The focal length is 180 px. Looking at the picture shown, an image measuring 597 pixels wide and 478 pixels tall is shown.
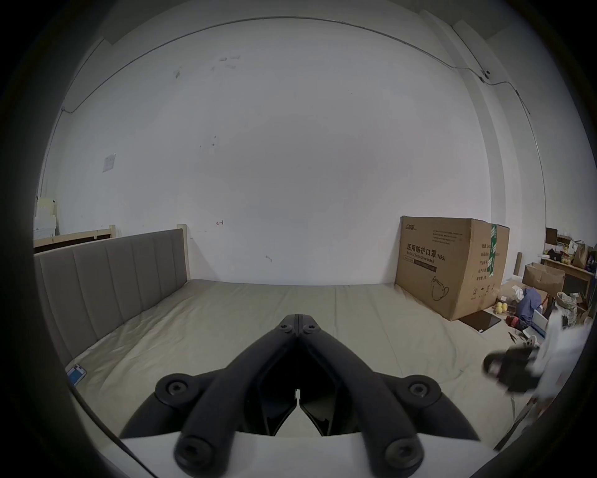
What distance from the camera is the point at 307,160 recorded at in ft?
3.484

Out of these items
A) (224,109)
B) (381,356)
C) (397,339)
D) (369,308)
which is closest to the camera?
(381,356)

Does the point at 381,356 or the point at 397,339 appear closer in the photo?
the point at 381,356

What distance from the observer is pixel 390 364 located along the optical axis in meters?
0.418

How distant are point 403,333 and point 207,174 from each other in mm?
1420

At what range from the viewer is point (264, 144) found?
40.85 inches

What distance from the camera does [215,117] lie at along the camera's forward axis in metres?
0.989

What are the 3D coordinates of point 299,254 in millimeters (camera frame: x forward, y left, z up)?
(1134, -2, -93)

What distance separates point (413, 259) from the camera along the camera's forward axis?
3.255ft

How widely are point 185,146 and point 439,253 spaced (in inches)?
70.07

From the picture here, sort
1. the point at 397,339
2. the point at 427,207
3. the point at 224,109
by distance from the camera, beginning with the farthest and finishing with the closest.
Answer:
the point at 427,207 → the point at 224,109 → the point at 397,339

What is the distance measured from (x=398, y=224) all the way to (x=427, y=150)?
0.693 metres

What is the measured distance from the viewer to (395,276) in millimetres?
1180

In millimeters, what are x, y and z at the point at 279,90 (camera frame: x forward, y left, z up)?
(982, 139, 1090)

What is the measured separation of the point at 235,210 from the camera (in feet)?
3.560

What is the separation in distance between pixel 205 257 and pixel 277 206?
0.619m

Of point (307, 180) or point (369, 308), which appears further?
point (307, 180)

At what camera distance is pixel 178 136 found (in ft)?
3.243

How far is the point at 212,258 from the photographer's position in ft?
3.654

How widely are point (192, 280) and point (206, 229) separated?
378mm

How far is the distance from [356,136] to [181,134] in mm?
1293

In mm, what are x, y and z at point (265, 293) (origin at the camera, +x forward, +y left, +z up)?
(966, 190, -310)
